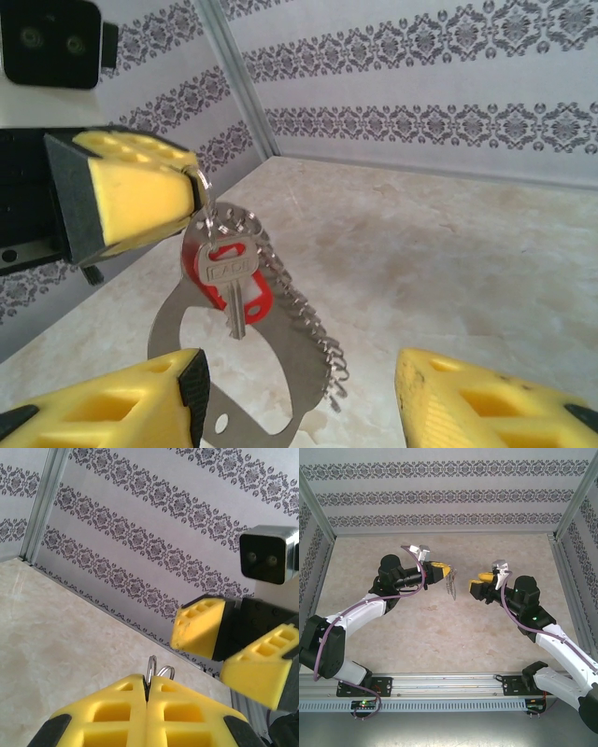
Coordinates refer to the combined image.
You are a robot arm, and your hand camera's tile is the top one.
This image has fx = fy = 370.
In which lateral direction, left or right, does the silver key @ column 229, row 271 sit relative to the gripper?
Left!
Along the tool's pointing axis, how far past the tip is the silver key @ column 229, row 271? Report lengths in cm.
Roughly 6.0 centimetres ahead of the tips.
